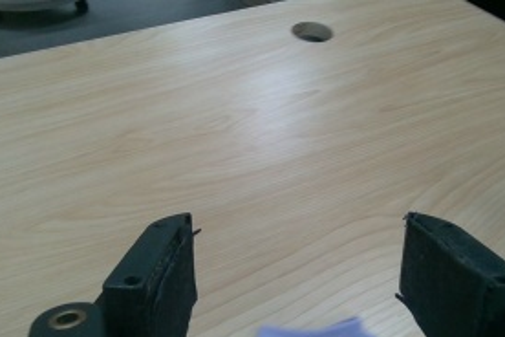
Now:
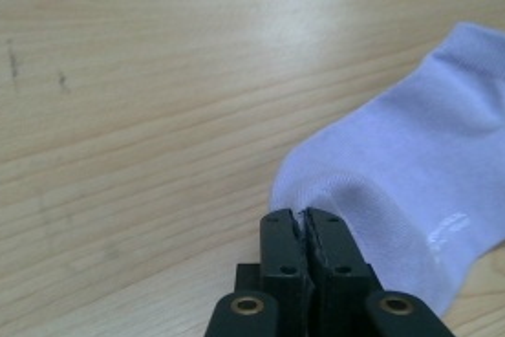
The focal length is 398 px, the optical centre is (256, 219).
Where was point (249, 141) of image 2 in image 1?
out of view
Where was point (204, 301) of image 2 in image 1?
out of view
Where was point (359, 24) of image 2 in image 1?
[248, 232]
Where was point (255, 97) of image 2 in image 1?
hidden
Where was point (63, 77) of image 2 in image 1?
out of view
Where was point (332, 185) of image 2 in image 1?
out of view
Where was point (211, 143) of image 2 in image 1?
out of view
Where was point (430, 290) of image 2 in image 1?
out of view
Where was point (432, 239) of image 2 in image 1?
out of view
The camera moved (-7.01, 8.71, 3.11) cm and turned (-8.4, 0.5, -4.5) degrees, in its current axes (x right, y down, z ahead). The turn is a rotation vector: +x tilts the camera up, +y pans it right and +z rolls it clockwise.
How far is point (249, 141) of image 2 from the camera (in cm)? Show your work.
Same point in image 1: out of view, so can't triangulate
Depth by eye ~ 18.6 cm
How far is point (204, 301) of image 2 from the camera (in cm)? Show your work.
Same point in image 1: out of view, so can't triangulate
Depth by eye ~ 14.6 cm
